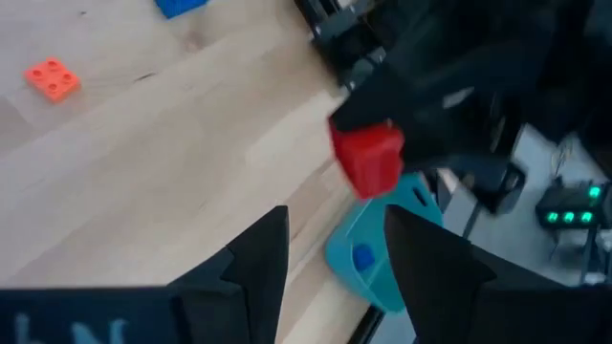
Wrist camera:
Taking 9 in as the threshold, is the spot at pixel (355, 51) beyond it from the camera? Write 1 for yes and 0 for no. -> 1
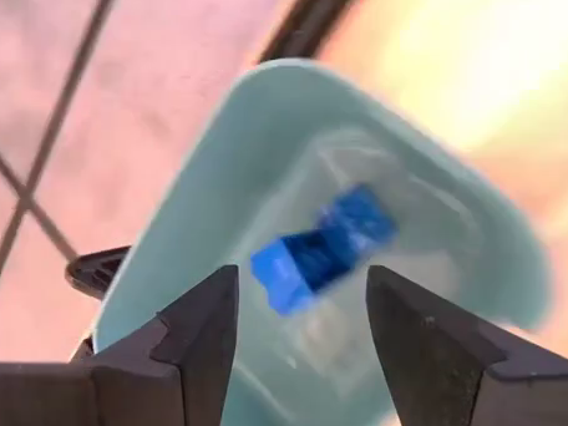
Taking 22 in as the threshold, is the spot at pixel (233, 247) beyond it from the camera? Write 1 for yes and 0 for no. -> 0
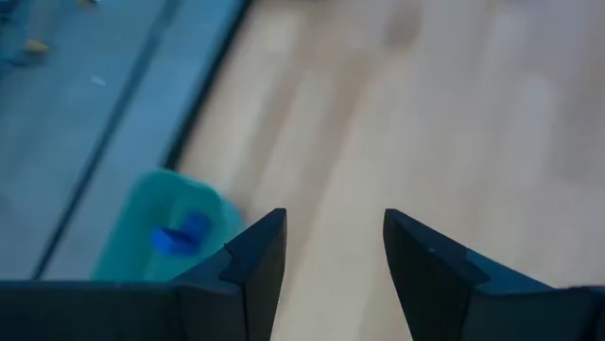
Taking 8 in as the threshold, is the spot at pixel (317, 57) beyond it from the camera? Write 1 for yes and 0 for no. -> 1
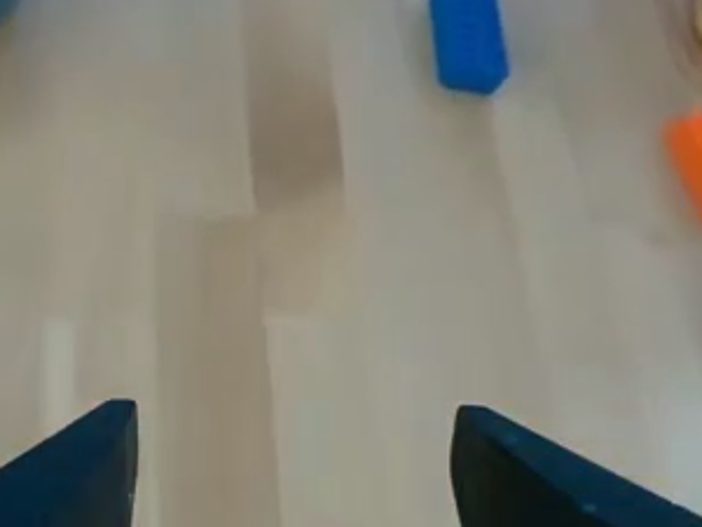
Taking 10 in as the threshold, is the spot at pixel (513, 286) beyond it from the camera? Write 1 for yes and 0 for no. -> 1
